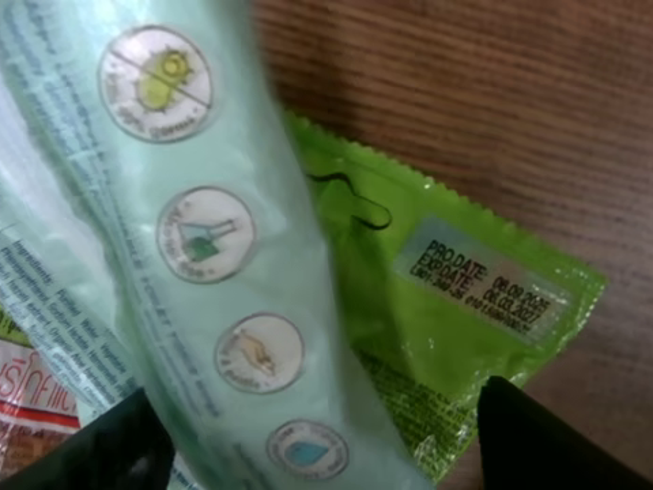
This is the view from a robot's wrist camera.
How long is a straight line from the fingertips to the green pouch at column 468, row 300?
Close to 4.3 centimetres.
